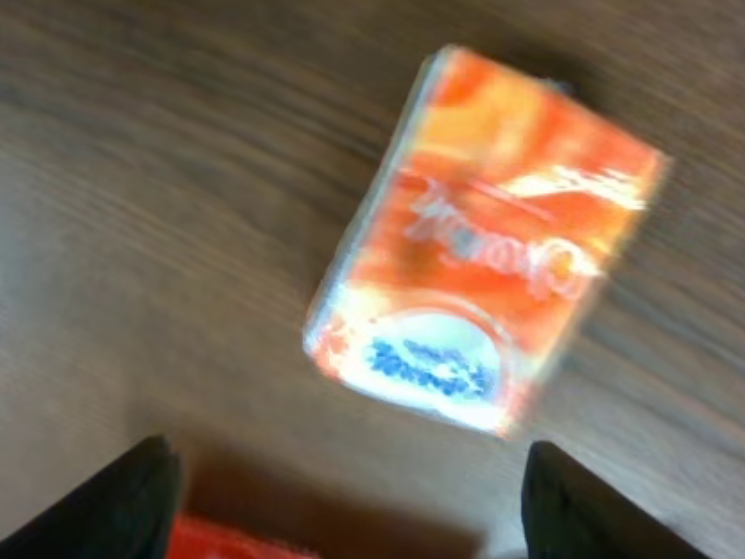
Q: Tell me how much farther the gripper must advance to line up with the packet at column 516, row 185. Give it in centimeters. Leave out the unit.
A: 3.7
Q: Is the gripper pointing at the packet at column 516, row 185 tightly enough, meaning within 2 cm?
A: no
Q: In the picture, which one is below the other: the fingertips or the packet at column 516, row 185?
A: the fingertips
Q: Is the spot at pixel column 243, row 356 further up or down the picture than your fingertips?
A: up
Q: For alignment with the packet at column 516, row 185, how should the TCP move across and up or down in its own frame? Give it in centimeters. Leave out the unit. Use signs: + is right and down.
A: [3.3, -3.7]
